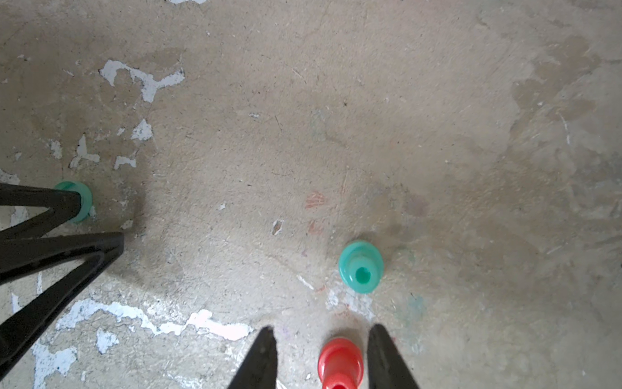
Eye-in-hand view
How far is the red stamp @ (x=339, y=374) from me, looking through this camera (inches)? About 6.2 in
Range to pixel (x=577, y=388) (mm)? About 176 mm
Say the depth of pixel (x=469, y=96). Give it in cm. About 18.7 cm
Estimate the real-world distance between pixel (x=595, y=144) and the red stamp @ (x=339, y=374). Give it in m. About 0.194 m
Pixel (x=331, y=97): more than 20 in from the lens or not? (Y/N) N
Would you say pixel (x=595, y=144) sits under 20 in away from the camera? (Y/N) Y
